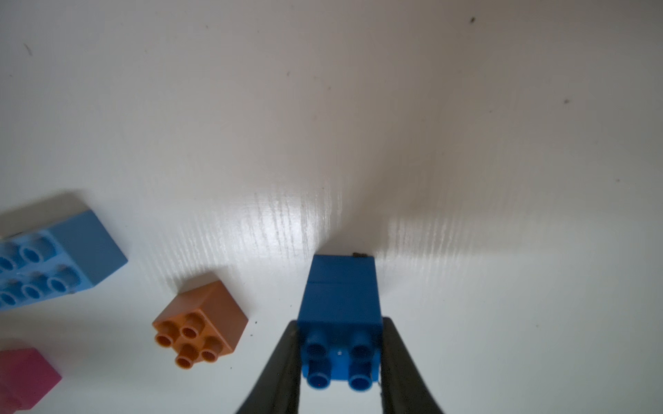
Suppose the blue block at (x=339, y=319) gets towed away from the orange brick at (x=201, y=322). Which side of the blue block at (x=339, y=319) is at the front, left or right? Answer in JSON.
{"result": "right"}
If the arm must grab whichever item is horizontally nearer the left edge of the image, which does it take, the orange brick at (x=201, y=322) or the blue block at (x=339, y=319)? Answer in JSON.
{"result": "the orange brick"}
